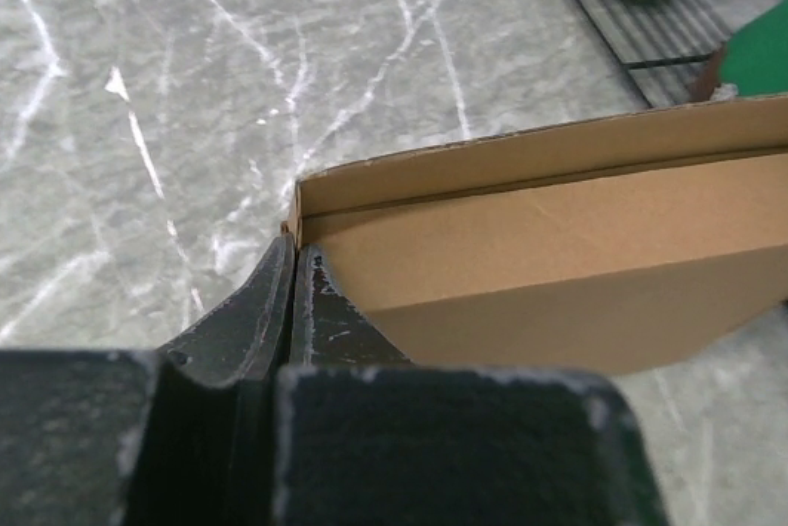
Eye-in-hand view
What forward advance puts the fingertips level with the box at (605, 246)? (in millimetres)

13 mm

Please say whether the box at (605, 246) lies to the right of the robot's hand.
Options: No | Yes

Yes

